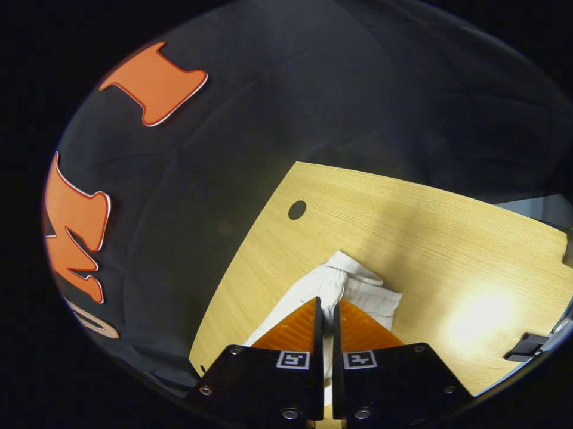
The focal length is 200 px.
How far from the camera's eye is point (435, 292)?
0.168 m

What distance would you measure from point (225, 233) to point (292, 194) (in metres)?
0.198

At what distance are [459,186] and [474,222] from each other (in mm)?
629

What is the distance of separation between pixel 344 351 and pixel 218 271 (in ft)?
1.568

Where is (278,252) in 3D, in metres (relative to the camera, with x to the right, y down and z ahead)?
(-0.019, 0.093, 0.402)

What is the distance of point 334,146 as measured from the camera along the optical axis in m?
0.523

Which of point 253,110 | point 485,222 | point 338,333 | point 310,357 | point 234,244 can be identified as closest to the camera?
point 310,357

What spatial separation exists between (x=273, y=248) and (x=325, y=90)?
464 mm

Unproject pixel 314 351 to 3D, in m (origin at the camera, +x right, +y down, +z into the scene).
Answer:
(0.009, 0.075, 0.069)

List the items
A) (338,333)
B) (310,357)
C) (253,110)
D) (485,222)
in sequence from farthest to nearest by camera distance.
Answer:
(253,110) → (485,222) → (338,333) → (310,357)

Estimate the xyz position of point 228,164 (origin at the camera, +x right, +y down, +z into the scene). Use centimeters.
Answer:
(-12.2, -11.4, 36.9)

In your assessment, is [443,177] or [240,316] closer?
[240,316]

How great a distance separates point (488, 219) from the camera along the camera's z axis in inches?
6.00

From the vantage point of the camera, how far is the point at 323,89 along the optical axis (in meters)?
0.382

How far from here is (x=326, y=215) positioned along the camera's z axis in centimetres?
36.7

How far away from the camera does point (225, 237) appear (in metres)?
0.456

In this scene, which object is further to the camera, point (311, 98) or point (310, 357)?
point (311, 98)

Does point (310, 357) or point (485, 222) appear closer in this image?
point (310, 357)

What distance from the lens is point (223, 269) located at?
0.491 metres

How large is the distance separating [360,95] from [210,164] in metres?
0.459

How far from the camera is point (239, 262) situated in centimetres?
48.1

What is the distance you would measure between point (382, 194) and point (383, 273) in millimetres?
160

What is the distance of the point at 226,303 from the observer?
0.440 m
